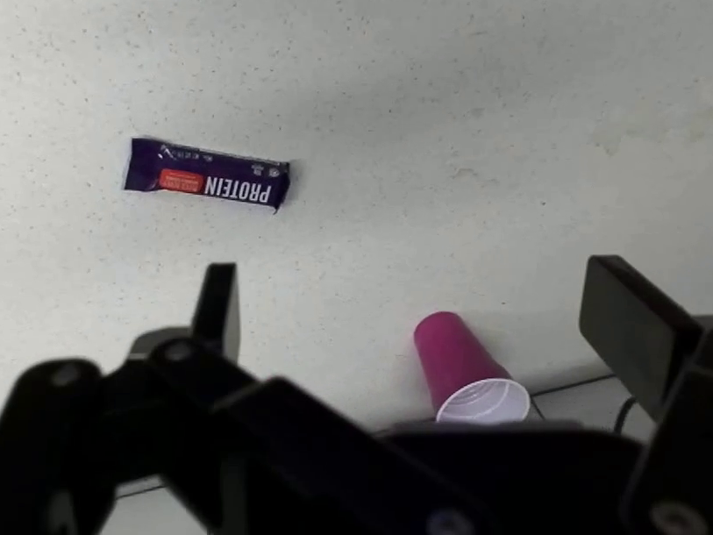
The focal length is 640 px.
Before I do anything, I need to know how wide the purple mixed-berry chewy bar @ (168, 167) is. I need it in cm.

Edge to edge, the purple mixed-berry chewy bar @ (168, 167) spans 3.8 centimetres.

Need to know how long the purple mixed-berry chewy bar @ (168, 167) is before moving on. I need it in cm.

The span of the purple mixed-berry chewy bar @ (168, 167) along its longest direction is 13.6 centimetres.

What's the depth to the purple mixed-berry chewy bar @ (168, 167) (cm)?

Along the camera's viewing axis, the purple mixed-berry chewy bar @ (168, 167) is 53.8 centimetres out.

